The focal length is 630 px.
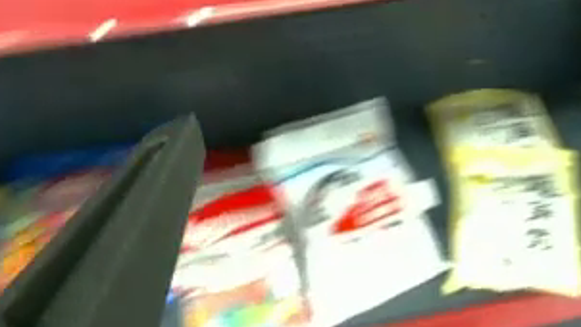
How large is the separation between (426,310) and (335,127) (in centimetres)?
22.4

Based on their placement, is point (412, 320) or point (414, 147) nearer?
point (412, 320)

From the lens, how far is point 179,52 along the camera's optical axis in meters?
0.700

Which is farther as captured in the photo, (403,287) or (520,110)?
(520,110)

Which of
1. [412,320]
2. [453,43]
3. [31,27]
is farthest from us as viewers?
[453,43]

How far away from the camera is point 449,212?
0.667 m

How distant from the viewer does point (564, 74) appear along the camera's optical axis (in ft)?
2.550

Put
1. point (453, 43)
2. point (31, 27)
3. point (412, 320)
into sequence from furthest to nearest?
point (453, 43)
point (412, 320)
point (31, 27)

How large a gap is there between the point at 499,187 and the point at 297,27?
0.279 m

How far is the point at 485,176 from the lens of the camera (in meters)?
0.676

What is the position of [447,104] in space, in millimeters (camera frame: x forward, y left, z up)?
(771, -197, 73)

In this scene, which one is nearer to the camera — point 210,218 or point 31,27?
point 31,27

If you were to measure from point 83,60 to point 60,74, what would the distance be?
0.098ft

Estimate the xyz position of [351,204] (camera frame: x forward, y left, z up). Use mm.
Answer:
(646, -64, -43)

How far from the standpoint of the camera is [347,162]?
677 mm

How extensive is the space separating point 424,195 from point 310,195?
0.399ft

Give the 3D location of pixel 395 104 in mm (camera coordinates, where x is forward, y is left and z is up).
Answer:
(788, -134, 73)

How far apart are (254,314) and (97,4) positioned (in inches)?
14.38

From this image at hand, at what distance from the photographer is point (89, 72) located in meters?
0.706

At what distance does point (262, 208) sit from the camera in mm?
653

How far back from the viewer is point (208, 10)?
1.062ft

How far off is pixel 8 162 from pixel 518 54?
0.607 m

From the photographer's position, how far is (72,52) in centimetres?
68.7
